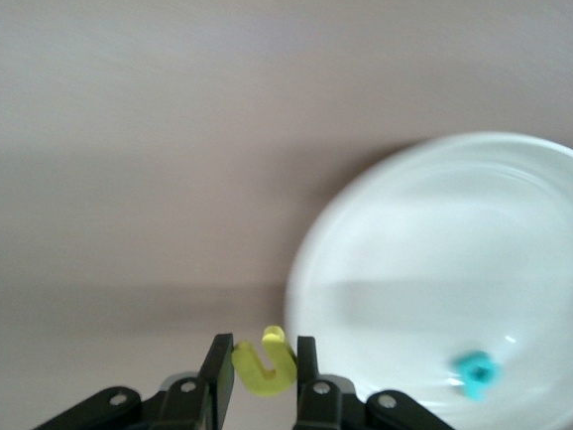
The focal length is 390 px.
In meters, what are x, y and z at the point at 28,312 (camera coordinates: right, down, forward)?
(-0.161, 0.061, 0.239)

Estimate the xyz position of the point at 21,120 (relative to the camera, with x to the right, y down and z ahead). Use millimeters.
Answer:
(-143, -51, 207)

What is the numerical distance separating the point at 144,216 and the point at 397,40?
0.546ft

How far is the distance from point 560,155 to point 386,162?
85 millimetres

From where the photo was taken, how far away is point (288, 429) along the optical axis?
0.260 meters

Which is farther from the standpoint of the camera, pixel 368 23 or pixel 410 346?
pixel 410 346

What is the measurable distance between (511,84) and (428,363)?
0.555ft

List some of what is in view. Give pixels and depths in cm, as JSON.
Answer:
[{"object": "beige plate", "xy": [389, 267], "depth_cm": 22.0}]

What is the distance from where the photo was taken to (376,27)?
0.629 ft

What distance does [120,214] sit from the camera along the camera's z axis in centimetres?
22.1

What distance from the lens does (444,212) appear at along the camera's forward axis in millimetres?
211

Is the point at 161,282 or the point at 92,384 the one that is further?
the point at 92,384

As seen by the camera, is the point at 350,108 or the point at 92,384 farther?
the point at 92,384

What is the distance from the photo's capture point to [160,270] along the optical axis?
23.0cm

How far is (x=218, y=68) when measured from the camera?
0.198m

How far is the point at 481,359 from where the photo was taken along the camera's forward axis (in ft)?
0.766

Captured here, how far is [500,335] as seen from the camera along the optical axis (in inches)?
9.15

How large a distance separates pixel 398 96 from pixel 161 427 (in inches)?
7.08
